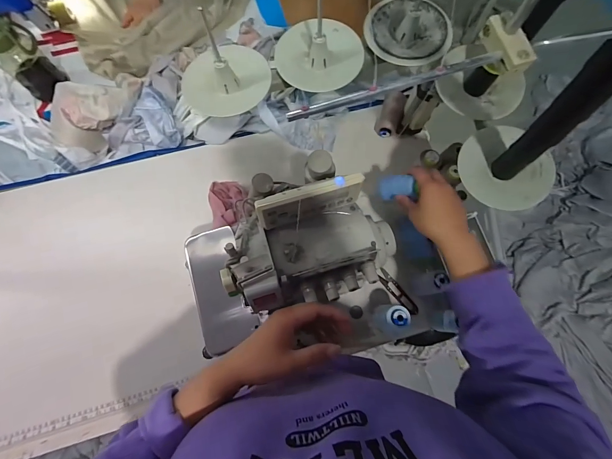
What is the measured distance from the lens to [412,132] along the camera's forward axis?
749mm

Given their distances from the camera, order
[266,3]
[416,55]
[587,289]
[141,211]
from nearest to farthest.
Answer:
[416,55] → [141,211] → [266,3] → [587,289]

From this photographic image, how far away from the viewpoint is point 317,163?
50.7cm

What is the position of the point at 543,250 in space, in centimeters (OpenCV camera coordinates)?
(106.2, 9.2, 141.9)

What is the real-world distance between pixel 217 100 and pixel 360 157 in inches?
16.05

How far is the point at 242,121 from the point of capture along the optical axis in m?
0.743

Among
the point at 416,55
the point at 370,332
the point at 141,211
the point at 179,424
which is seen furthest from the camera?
the point at 141,211

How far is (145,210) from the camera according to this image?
791mm

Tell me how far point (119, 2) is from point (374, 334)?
1.129 metres

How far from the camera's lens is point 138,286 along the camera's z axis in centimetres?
79.5

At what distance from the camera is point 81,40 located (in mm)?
868

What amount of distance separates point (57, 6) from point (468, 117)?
3.448ft

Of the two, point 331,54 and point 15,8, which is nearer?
point 331,54

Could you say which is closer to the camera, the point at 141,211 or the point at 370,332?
the point at 370,332

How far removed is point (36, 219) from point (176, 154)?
0.338 metres

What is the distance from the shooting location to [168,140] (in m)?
0.752

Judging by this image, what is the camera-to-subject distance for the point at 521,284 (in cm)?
140.9

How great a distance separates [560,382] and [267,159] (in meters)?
0.639

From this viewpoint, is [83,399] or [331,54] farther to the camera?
[83,399]

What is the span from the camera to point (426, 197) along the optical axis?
1.545ft

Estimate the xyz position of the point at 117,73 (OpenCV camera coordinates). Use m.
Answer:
(-0.485, -0.403, 0.801)

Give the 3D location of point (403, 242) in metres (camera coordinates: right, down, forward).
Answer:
(0.212, 0.026, 0.684)

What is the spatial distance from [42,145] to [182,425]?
816mm
